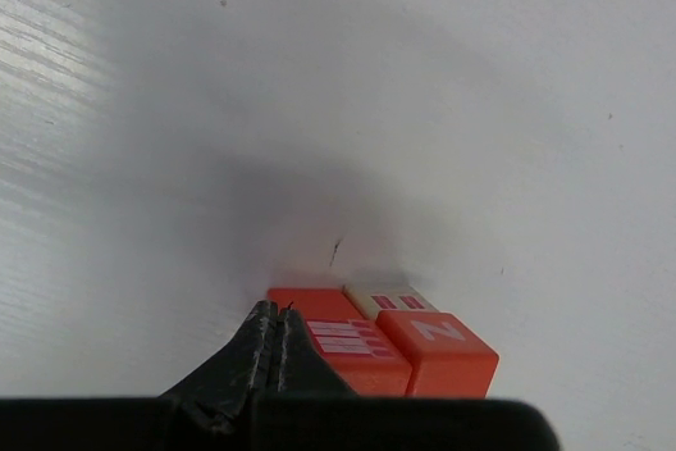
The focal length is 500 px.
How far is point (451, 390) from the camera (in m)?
0.153
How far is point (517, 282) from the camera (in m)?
0.225
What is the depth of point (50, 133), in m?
0.150
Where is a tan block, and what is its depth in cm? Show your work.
Location: (370, 300)
Opposite edges: (351, 302), (430, 303)
Size in the image = sqrt((430 - 351)^2 + (303 - 302)^2) = 79 px
True size: about 3.1 cm
Distance from the camera = focal length * true size / size in the image = 500 * 3.1 / 79 = 19.6 cm
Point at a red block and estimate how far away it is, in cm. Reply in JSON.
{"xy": [453, 361], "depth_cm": 15.1}
